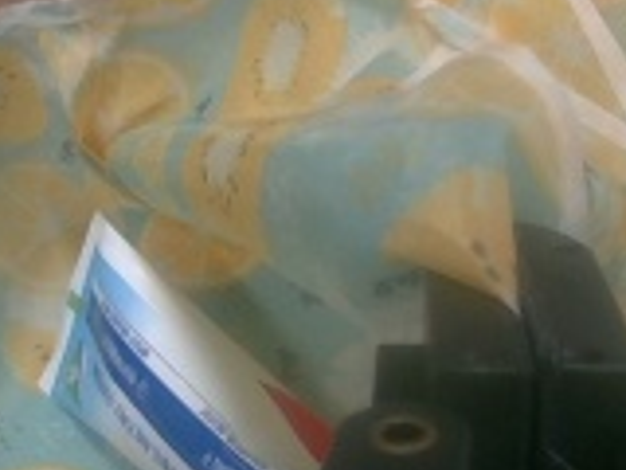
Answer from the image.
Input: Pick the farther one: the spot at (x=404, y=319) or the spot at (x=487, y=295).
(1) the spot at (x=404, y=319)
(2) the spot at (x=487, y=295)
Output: 1
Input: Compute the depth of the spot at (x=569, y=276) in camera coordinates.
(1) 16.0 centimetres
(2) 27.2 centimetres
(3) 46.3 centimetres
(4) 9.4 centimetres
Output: 4
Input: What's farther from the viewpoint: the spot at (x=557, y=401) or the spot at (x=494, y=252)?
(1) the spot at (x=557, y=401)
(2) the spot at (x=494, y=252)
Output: 2
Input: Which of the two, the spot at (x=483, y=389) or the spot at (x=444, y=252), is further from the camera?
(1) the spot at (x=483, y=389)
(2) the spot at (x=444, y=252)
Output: 2
